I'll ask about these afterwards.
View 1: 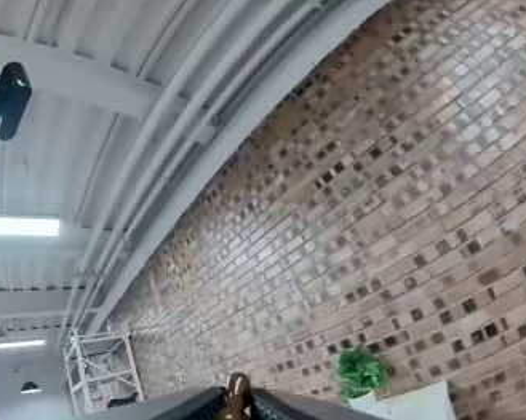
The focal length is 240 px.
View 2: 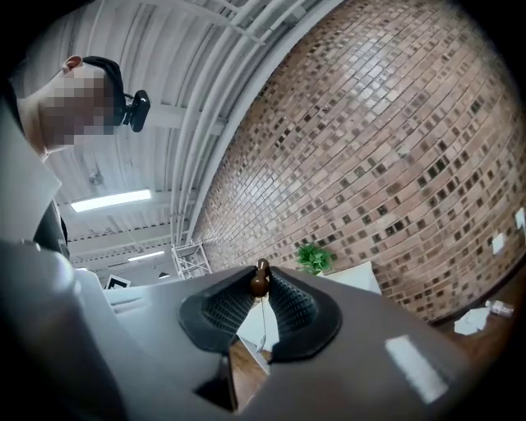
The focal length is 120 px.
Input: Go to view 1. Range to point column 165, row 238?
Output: About 2031 millimetres
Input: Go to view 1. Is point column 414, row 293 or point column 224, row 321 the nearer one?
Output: Point column 414, row 293
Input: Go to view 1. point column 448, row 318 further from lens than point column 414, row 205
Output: No
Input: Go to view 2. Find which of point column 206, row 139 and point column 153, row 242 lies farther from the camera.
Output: Point column 153, row 242
